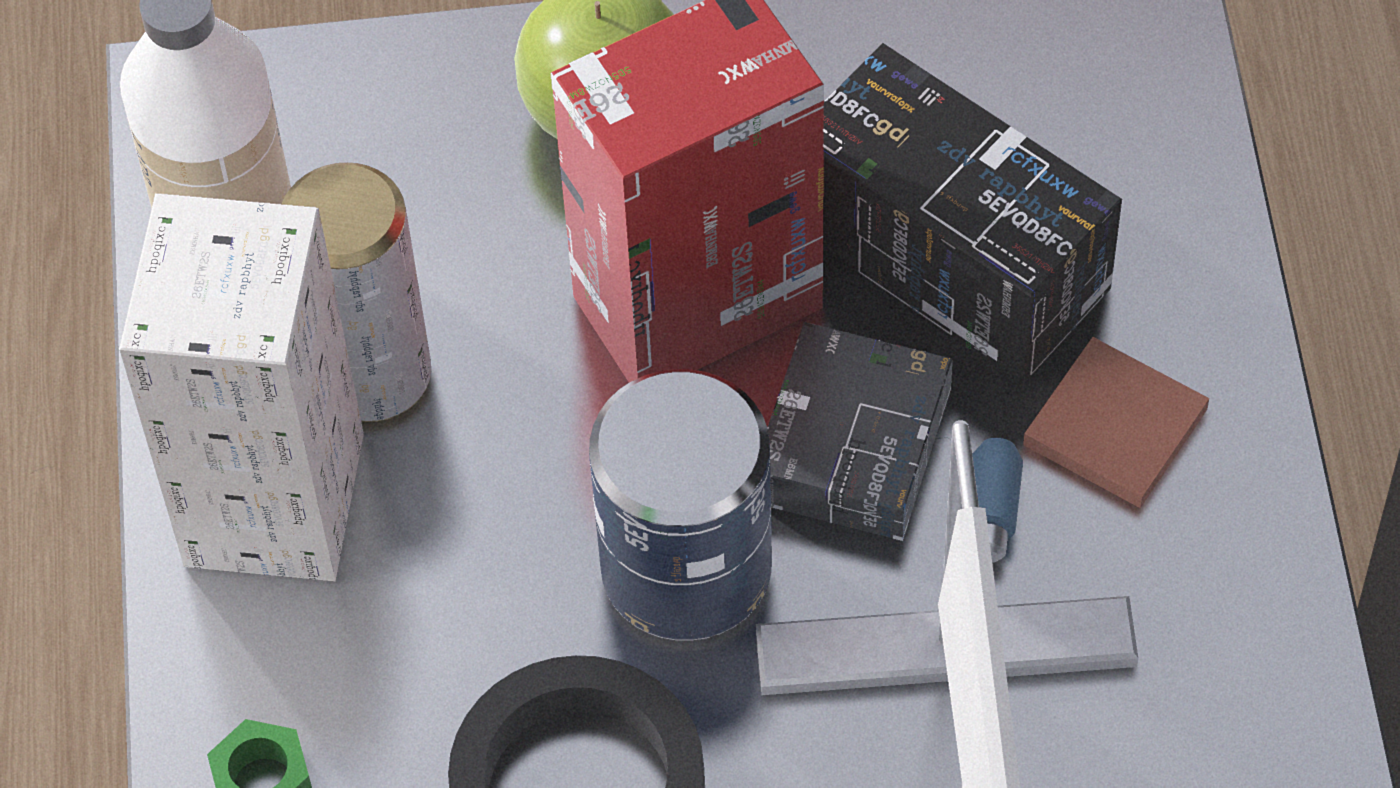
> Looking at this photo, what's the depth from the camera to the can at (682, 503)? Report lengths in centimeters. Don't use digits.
one hundred fifty-four centimetres
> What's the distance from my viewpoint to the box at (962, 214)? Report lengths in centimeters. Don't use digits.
one hundred sixty-five centimetres
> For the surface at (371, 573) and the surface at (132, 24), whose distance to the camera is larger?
the surface at (132, 24)
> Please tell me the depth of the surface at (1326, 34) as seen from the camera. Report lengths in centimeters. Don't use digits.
two hundred seventy-two centimetres
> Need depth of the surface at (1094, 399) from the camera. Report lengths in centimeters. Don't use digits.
one hundred sixty-eight centimetres
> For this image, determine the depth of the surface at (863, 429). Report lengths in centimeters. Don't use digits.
one hundred sixty-five centimetres
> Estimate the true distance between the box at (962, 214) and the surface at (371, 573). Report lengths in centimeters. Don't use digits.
thirty centimetres
